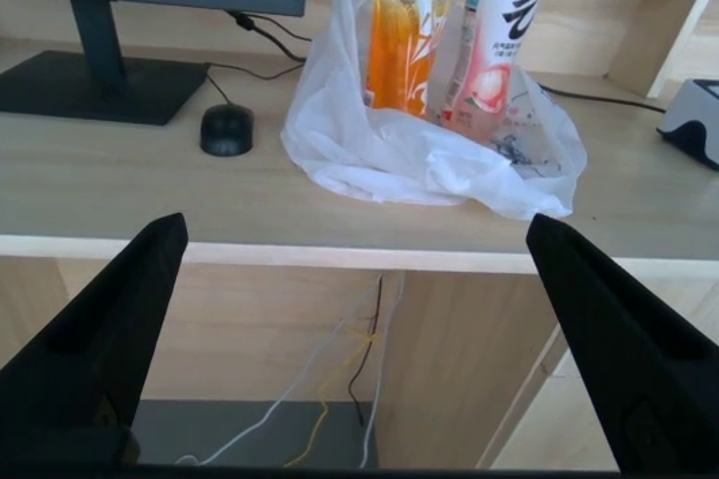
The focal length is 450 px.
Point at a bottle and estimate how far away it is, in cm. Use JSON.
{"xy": [411, 15], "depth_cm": 37.0}
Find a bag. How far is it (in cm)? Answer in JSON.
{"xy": [380, 156], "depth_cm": 35.9}
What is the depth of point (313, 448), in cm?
108.7
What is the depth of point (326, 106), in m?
0.408
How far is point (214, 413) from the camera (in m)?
1.142
